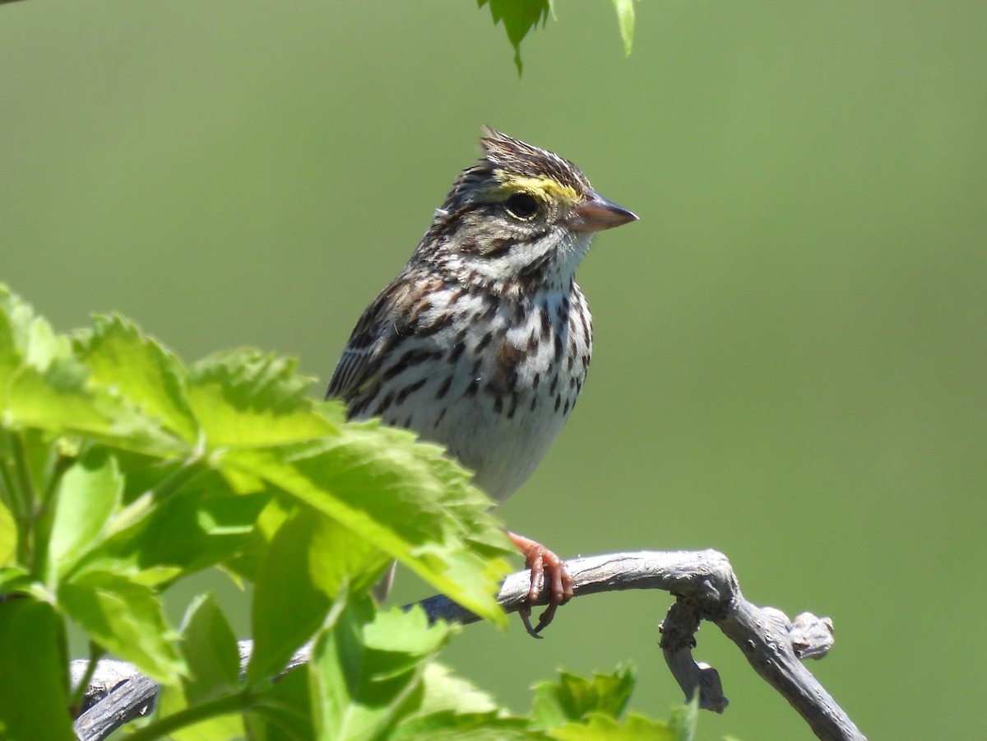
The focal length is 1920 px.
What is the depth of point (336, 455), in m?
0.197
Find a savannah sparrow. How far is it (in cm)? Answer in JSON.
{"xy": [488, 329], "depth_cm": 38.0}
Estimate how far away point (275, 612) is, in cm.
20.1
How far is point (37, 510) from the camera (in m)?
0.194
